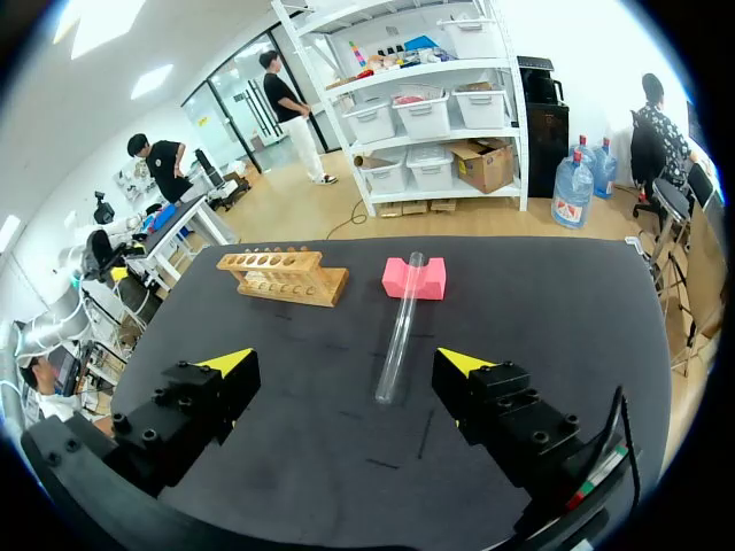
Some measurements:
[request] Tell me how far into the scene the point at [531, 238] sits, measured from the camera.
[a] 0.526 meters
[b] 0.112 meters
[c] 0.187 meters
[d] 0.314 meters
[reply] [d]
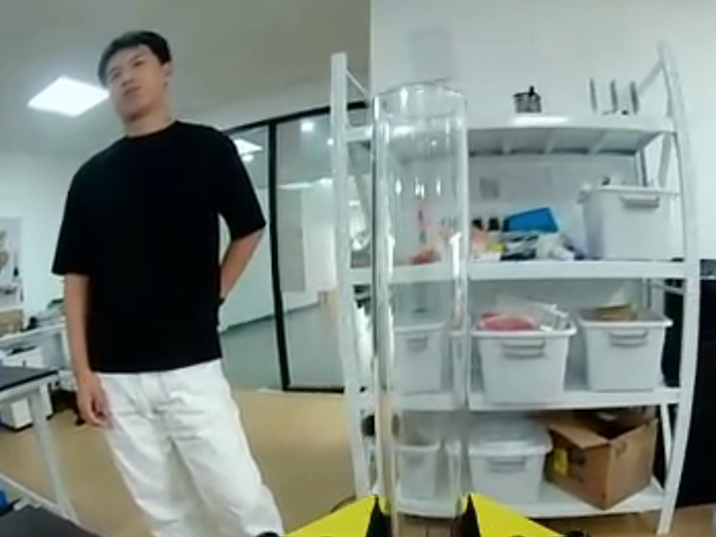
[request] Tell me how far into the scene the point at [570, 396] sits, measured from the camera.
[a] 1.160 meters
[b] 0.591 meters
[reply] [a]
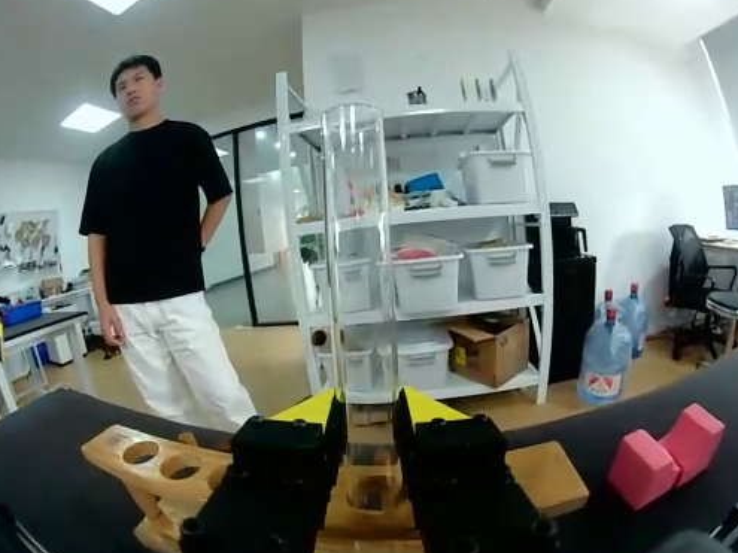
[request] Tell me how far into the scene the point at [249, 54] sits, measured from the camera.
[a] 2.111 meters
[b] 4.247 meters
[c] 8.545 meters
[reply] [a]
